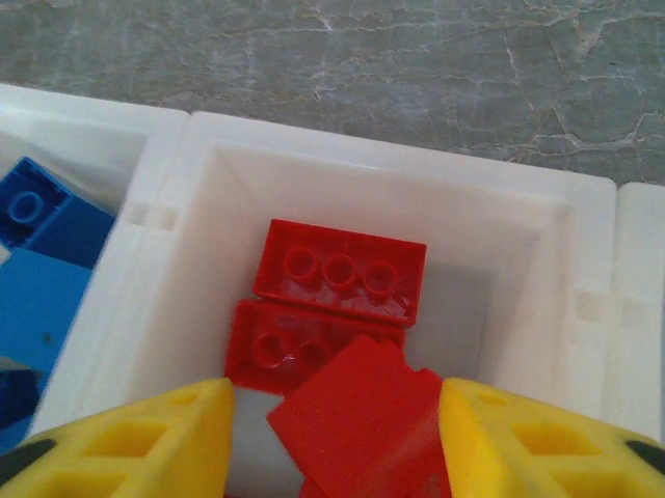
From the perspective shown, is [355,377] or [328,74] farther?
[328,74]

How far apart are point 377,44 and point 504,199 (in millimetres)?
149

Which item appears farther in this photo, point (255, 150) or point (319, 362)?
point (319, 362)

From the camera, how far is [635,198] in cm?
10.2

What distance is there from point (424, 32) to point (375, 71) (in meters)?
0.036

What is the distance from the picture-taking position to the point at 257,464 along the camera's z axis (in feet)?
0.534

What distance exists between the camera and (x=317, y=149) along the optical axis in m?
0.115

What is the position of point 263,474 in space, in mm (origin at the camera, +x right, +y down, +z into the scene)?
(-29, 92, 161)

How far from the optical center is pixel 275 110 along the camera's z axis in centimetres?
21.4

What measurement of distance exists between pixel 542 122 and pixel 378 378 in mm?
156

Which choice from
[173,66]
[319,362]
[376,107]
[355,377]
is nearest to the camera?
[355,377]

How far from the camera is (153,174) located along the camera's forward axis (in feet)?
0.387

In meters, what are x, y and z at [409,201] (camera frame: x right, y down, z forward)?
(0.022, -0.013, 0.125)

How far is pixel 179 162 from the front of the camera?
0.118 m

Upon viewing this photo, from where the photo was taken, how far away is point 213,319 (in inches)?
5.63

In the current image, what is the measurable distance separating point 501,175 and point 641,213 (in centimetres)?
3.5

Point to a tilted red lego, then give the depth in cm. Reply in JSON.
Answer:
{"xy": [353, 415], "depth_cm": 10.9}

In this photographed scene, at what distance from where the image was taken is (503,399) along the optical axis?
0.257ft
